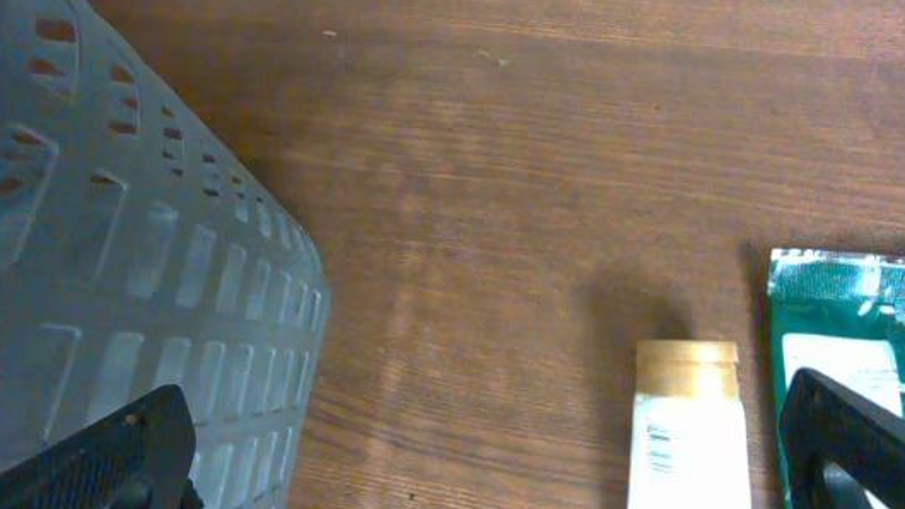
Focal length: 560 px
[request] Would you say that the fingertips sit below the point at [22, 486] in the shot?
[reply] No
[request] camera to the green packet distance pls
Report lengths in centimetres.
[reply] About 27.9 cm
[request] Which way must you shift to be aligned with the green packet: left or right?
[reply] Right
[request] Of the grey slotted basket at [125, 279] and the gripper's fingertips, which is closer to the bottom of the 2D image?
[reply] The gripper's fingertips
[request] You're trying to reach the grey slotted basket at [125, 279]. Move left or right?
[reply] Left
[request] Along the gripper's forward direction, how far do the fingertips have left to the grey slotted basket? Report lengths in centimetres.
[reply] About 5.5 cm
